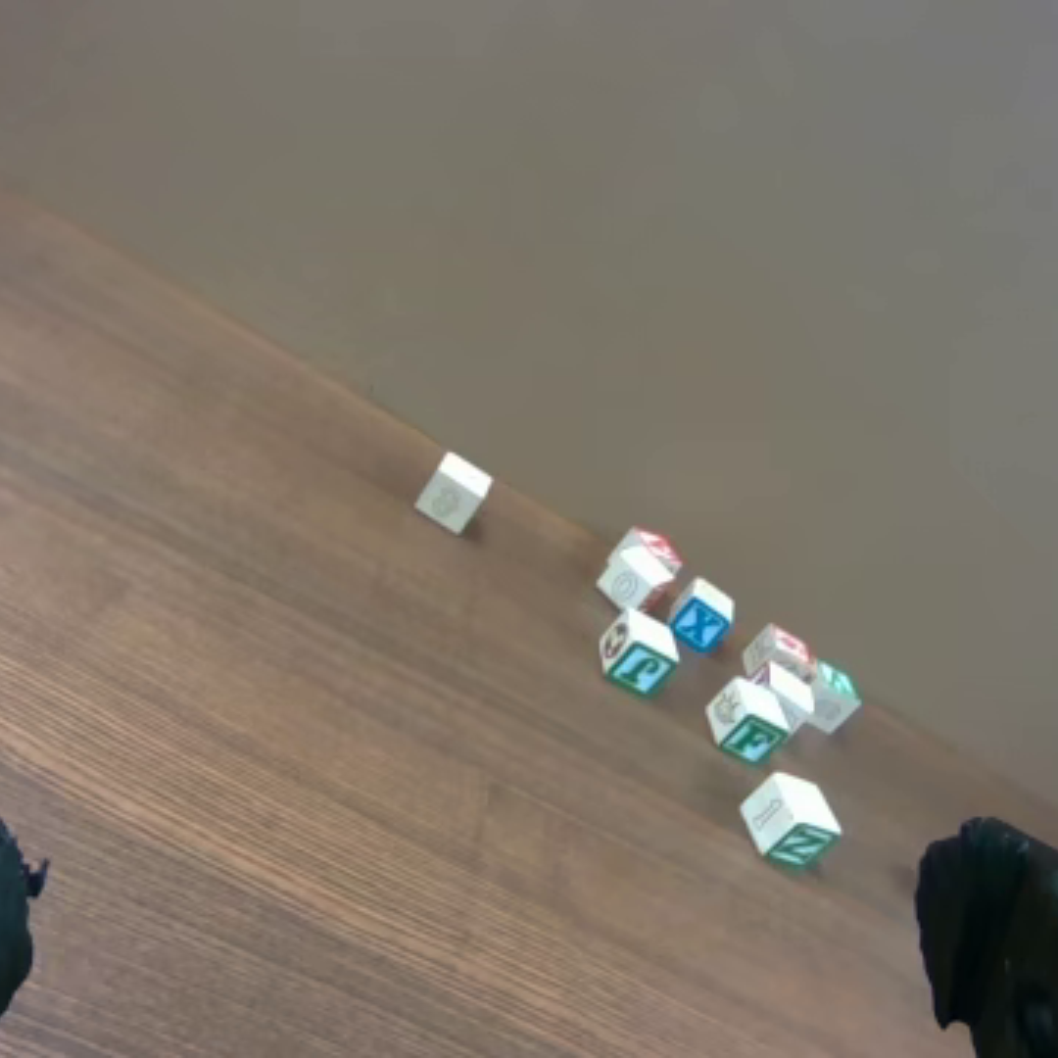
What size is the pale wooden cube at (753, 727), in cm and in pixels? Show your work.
Actual size ≈ 4.0 cm
Opposite edges: (720, 694), (774, 748)
Apparent size = √((774 − 720)² + (748 − 694)²) = 76 px
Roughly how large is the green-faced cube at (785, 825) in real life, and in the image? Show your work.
Actual size ≈ 4.2 cm
Opposite edges: (758, 849), (822, 793)
Apparent size = √((822 − 758)² + (849 − 793)²) = 85 px
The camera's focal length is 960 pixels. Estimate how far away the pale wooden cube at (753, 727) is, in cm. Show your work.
Depth = focal length × actual size ÷ apparent size = 960 × 4.0 ÷ 76 = 50.5 cm
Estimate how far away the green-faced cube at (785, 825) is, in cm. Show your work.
Depth = focal length × actual size ÷ apparent size = 960 × 4.2 ÷ 85 = 47.4 cm
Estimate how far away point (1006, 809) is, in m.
0.67
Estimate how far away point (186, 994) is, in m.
0.26
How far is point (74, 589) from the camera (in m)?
0.35
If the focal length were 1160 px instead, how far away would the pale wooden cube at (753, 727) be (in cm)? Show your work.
Depth = focal length × actual size ÷ apparent size = 1160 × 4.0 ÷ 76 = 61.1 cm
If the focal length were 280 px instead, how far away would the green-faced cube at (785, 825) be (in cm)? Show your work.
Depth = focal length × actual size ÷ apparent size = 280 × 4.2 ÷ 85 = 13.8 cm
